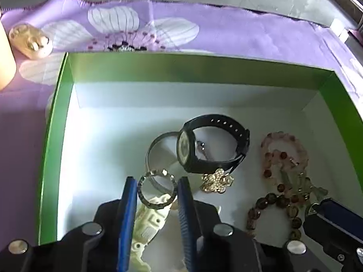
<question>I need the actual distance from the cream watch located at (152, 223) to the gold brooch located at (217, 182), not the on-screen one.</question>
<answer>7.2 centimeters</answer>
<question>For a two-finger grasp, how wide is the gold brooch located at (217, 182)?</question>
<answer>2.6 centimeters</answer>
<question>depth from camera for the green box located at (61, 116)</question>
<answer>16.4 centimeters</answer>
